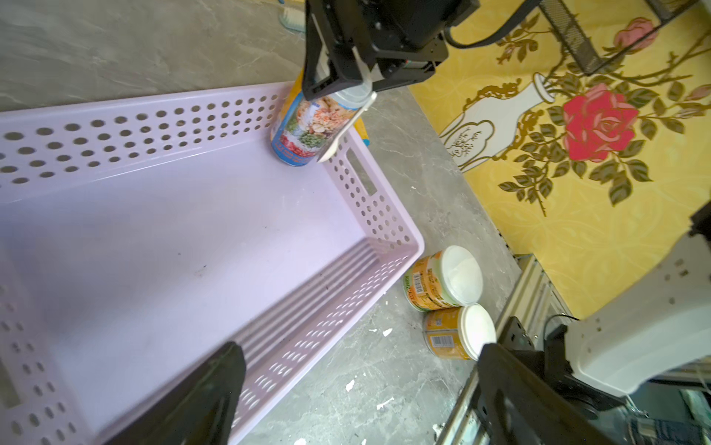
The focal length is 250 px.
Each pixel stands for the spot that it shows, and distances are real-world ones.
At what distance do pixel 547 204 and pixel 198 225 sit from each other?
2.221 feet

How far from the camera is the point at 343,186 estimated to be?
375mm

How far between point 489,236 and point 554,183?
17.4 cm

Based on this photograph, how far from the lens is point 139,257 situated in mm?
234

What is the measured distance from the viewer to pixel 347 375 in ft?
0.960

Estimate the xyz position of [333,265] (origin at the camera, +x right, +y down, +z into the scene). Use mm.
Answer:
(-32, 62, 334)

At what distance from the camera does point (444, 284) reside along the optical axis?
31.7 cm

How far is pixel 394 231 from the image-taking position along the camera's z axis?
1.115 ft

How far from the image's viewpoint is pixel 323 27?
0.173 m

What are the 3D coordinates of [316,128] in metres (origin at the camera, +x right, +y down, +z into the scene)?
(-0.046, -0.092, 0.281)

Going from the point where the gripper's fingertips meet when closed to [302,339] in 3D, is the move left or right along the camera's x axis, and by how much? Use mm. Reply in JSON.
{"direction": "left", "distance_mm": 57}

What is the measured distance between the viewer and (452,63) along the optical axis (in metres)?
0.600

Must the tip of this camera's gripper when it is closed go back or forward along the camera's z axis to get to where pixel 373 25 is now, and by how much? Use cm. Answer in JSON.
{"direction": "forward", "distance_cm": 6.3}

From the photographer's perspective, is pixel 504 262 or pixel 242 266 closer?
pixel 242 266

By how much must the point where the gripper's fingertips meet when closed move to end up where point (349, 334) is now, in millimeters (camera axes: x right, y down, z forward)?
(-9, 89, 217)

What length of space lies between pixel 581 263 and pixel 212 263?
0.727 meters

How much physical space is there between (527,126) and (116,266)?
2.324 feet

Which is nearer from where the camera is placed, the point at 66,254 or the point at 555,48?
the point at 66,254

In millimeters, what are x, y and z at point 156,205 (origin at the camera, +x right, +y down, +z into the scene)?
(-207, -10, 255)

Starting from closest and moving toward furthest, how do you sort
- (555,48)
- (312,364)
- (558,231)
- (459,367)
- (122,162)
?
(312,364)
(122,162)
(459,367)
(555,48)
(558,231)

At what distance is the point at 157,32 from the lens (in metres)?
0.331

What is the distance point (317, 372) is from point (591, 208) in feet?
1.999

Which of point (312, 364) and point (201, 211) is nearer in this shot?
point (312, 364)

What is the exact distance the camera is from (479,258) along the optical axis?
20.10 inches

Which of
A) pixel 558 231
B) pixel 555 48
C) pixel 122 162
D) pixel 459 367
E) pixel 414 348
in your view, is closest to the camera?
pixel 122 162

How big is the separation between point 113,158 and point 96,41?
0.167 m

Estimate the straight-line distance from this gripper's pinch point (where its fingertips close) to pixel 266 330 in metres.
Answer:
0.207
